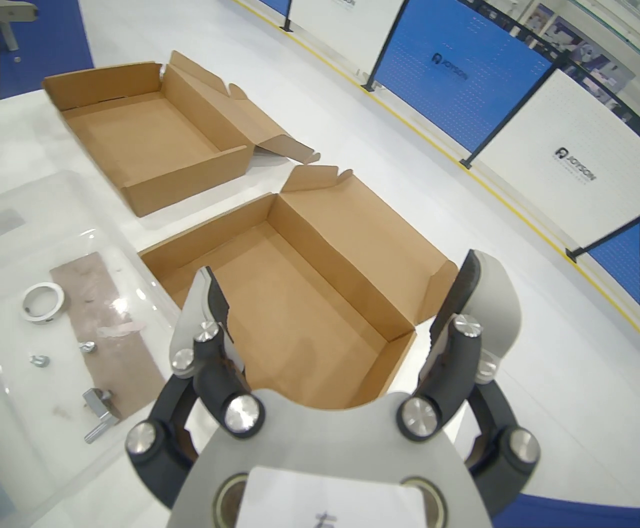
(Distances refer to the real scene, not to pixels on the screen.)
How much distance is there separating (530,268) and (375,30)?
2.959 meters

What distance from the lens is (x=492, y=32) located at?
1977mm

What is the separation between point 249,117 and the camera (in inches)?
25.13

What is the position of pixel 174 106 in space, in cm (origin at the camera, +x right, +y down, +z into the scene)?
(-34.8, -33.1, 51.2)

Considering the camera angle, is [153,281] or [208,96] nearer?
[153,281]

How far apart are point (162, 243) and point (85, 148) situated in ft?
0.993

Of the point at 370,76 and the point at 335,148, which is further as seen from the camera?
the point at 370,76

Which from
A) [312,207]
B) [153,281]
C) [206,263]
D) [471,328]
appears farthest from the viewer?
[312,207]

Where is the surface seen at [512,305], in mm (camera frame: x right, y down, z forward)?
(66, 19, 84)

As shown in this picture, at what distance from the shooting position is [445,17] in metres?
2.123

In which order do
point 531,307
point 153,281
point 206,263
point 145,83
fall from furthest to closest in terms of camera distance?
point 531,307
point 145,83
point 206,263
point 153,281

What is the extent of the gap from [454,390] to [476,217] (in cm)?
255.1

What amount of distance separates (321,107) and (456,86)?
1.427 m

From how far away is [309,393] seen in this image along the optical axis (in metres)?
0.316

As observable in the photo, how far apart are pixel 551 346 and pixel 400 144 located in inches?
84.28

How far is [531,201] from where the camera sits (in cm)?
255.2

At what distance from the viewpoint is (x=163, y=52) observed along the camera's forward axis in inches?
74.36

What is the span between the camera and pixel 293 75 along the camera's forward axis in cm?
244.0

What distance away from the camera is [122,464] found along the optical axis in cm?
21.6

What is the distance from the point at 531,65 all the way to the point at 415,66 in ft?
3.562

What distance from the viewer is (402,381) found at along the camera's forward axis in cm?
37.6

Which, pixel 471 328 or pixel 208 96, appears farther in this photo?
pixel 208 96

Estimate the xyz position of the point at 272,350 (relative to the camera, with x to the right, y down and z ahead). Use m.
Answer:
(-0.075, 0.135, 0.327)
